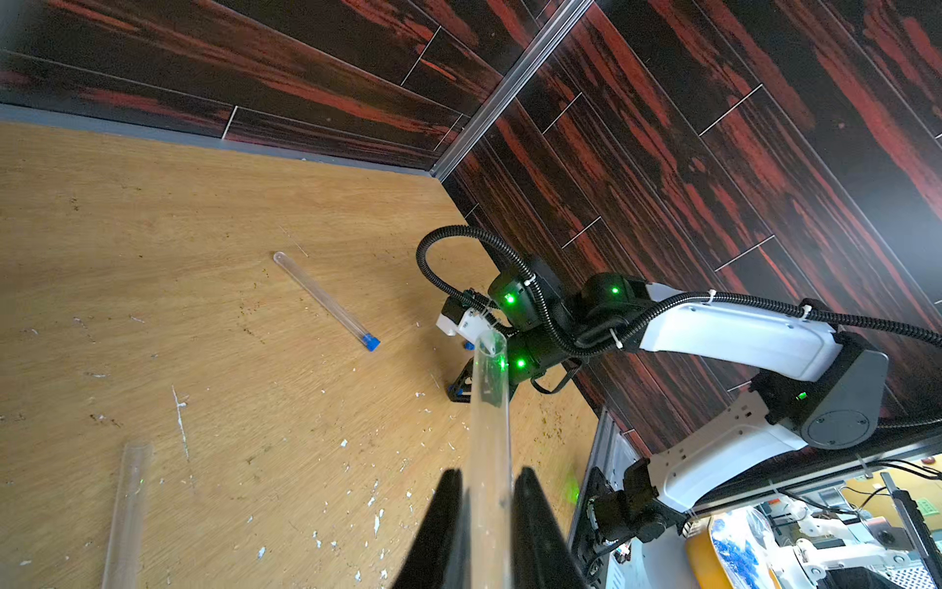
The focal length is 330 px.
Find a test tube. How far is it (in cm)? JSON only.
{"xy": [282, 260], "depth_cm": 40.7}
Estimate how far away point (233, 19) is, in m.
0.341
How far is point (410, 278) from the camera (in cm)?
57.6
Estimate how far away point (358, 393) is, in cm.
39.2
